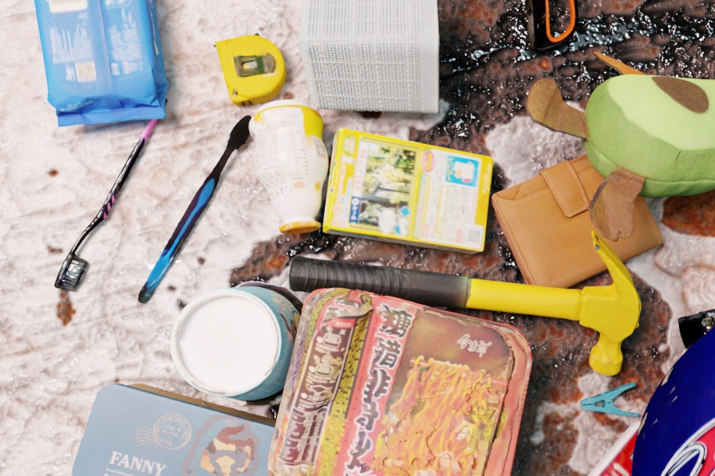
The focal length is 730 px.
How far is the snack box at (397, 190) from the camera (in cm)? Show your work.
Opposite edges: (327, 181), (489, 203)
True span ≈ 14.2 cm
Apparent span = √((489 - 327)² + (203 - 181)²) = 163 px
Distance = focal length · true span / apparent span = 730 · 14.2 / 163 = 63.6 cm
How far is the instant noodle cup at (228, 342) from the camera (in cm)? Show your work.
Opposite edges: (170, 341), (294, 341)
True span ≈ 9.9 cm
Apparent span = 294 - 170 = 124 px
Distance = focal length · true span / apparent span = 730 · 9.9 / 124 = 58.3 cm
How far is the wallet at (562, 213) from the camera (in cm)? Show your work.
Opposite edges: (514, 259), (643, 198)
True span ≈ 13.0 cm
Apparent span = √((643 - 514)² + (259 - 198)²) = 143 px
Distance = focal length · true span / apparent span = 730 · 13.0 / 143 = 66.4 cm
